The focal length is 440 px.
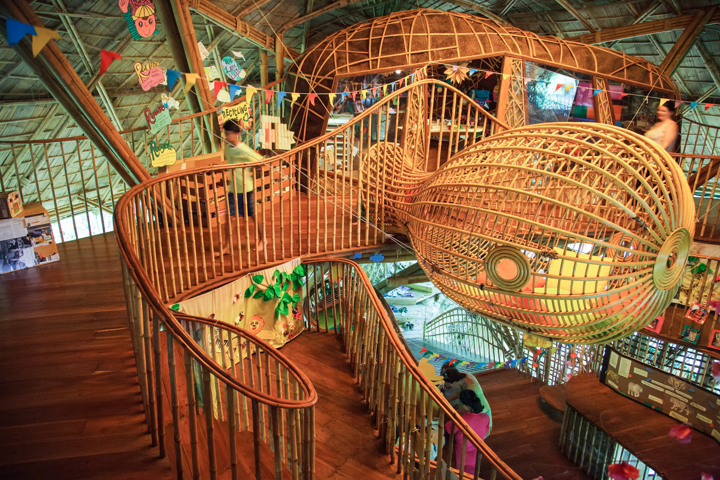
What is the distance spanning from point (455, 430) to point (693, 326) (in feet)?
7.66

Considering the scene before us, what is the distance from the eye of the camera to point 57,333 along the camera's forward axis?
2.69m

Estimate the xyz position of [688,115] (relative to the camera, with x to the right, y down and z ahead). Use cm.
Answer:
(768, -292, 1029)

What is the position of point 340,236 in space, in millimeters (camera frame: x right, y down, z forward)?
(-201, -37, 4484)

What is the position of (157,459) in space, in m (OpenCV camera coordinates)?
(-0.87, 0.95, 1.90)

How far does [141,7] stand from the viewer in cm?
384

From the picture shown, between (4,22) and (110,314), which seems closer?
(4,22)

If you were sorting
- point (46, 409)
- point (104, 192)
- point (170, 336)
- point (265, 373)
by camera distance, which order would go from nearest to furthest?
1. point (170, 336)
2. point (46, 409)
3. point (265, 373)
4. point (104, 192)

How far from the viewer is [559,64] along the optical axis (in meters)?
6.37

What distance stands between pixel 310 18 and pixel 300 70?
3898mm

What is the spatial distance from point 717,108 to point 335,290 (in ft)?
29.7

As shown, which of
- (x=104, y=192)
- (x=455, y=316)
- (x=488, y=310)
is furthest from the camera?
(x=104, y=192)

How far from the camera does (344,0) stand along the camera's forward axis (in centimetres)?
920

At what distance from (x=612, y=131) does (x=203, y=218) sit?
3.64 metres

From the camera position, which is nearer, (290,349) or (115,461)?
(115,461)

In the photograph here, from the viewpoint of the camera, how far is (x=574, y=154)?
3746 mm

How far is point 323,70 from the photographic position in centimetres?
643

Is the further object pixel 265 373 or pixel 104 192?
pixel 104 192

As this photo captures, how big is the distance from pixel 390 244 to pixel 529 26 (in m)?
10.2

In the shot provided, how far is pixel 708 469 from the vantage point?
3227mm

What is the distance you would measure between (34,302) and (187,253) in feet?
3.41

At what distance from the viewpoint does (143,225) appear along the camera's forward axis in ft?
10.2

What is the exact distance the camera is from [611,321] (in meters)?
2.41
